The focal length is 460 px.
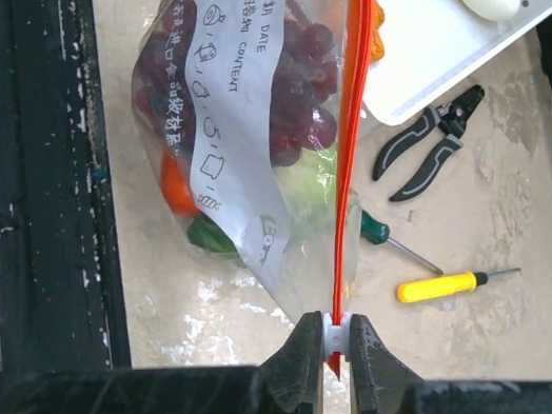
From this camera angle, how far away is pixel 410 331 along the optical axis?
1.334 feet

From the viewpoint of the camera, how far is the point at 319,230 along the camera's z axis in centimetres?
17.9

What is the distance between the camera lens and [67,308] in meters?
0.34

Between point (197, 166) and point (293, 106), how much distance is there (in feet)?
0.17

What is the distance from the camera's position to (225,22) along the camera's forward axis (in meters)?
0.20

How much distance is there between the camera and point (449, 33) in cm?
46.9

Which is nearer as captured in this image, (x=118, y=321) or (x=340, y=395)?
(x=340, y=395)

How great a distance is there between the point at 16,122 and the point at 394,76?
318 millimetres

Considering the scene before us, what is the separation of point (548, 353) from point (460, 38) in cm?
35.2

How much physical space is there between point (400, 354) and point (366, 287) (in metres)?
0.07

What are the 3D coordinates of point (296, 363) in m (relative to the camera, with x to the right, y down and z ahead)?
(0.004, 0.032, 0.093)

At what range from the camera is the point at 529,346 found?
1.448ft

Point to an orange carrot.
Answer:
(173,181)

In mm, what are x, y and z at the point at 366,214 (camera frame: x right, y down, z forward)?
(80, 6, 397)

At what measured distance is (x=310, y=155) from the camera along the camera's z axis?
0.595 feet

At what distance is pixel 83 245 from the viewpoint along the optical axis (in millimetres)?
345

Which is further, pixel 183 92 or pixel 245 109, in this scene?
pixel 183 92

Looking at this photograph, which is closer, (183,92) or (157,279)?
(183,92)
